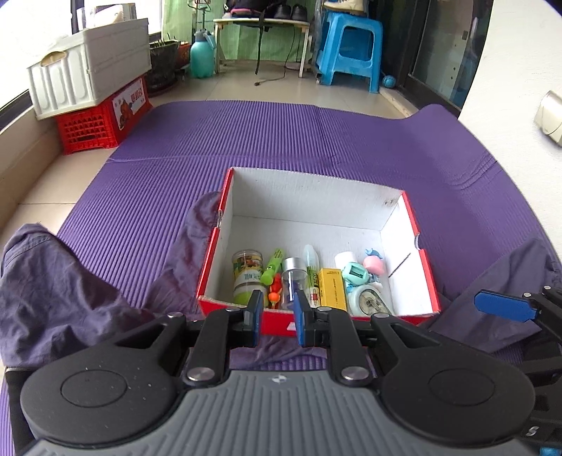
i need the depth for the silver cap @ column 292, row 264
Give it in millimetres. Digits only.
363
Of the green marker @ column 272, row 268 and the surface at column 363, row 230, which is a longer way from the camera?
surface at column 363, row 230
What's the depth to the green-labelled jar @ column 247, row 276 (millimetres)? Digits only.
336
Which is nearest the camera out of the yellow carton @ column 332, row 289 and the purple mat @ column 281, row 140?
yellow carton
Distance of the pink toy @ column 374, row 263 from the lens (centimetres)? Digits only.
38.7
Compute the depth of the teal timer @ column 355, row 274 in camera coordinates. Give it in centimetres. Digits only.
35.7
